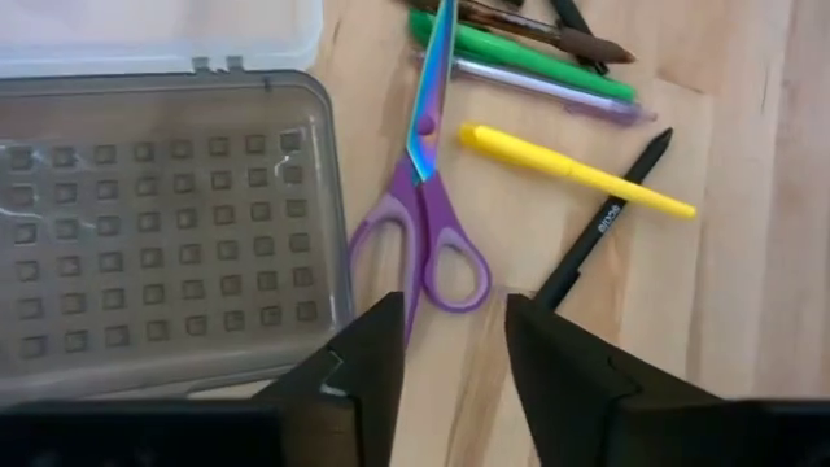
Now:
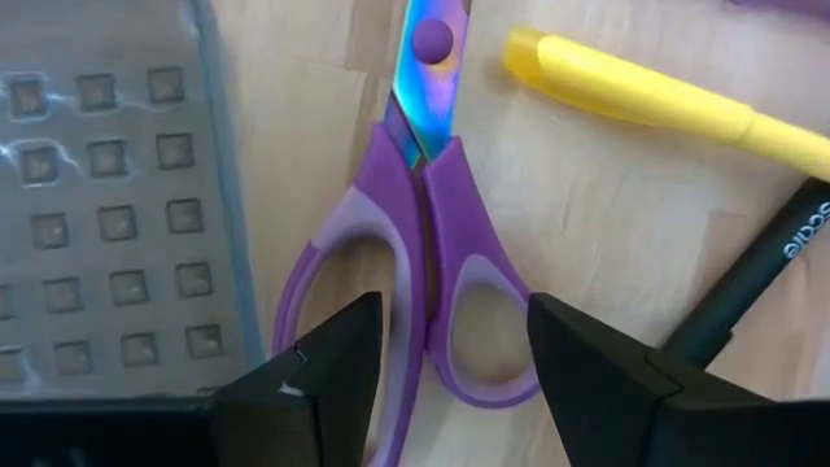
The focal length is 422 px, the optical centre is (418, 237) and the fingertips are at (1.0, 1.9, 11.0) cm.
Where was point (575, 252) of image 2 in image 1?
[499, 229]
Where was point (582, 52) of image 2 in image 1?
[496, 133]
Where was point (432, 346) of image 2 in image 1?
[425, 278]
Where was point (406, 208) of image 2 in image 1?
[413, 204]
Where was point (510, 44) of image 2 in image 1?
[462, 128]
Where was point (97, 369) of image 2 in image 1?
[243, 291]
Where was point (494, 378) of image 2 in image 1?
[459, 292]
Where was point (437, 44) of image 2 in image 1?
[427, 126]
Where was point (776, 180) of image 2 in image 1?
[594, 196]
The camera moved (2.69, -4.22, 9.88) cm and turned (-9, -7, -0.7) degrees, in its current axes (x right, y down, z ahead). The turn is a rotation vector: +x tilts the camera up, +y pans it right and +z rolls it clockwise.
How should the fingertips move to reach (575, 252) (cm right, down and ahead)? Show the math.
In image 1: (499, 229)
Lens distortion: small
Without the rotation = (499, 229) rotated by (9, 7, 0.7) degrees = (556, 162)
Disparity in y = 162 - 252 = -90 px
Pixels from centre = 162 - 237 = -75 px
Depth = (focal length · move down - pixels from centre · move ahead) / disparity = (422 · (-4.22) - (-75) · 9.88) / (-90) = (-1780.84 - (-741)) / (-90) = -1039.84 / (-90) = 11.6 cm
Right of the camera = (x - centre x) · depth / focal length = (575 - 418) · 11.6 / 422 = 4.3 cm
Down from the camera = (y - centre y) · depth / focal length = (252 - 237) · 11.6 / 422 = 0.4 cm
Offset = (right, down, depth) - fingertips = (4.3, 0.4, 11.6) - (1.0, 1.9, 11.0) = (3.3, -1.5, 0.6) cm
Would the fingertips close on that exact spot? maybe
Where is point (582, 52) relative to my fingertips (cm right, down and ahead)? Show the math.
In image 1: (496, 133)
Lens distortion: small, but the shift is too small to rely on once the turn is undone
Depth ≈ 10.1 cm
Right of the camera = (x - centre x) · depth / focal length = (582 - 418) · 10.1 / 422 = 3.9 cm
Down from the camera = (y - centre y) · depth / focal length = (52 - 237) · 10.1 / 422 = -4.4 cm
Offset = (right, down, depth) - fingertips = (3.9, -4.4, 10.1) - (1.0, 1.9, 11.0) = (2.9, -6.3, -0.9) cm
Would the fingertips close on that exact spot? no
